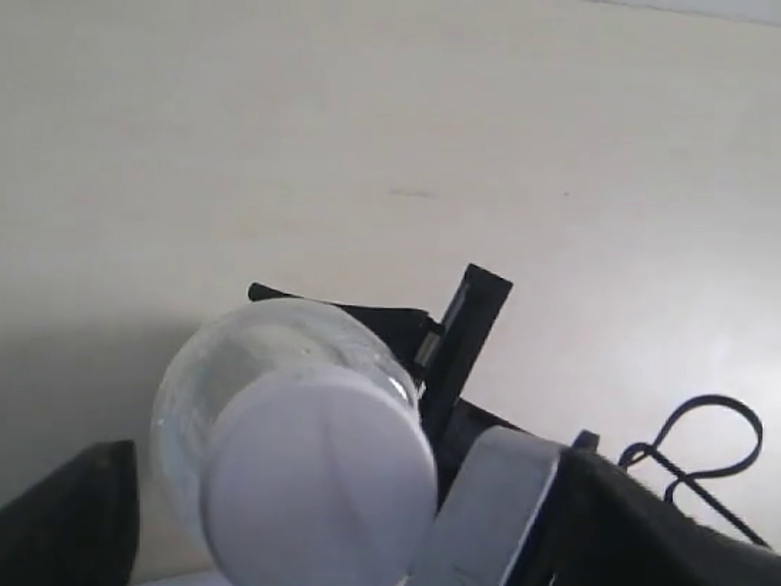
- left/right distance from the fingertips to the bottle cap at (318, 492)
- The left-right offset of the bottle cap at (318, 492) with respect to the end effector is 0.6 centimeters to the left.
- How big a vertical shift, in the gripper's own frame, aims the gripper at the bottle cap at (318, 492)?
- On the wrist cam picture, the bottle cap at (318, 492) is away from where the fingers aim, vertically, by 0.2 centimeters up.
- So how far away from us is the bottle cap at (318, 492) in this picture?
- The bottle cap at (318, 492) lies at roughly 11.8 centimeters from the camera.
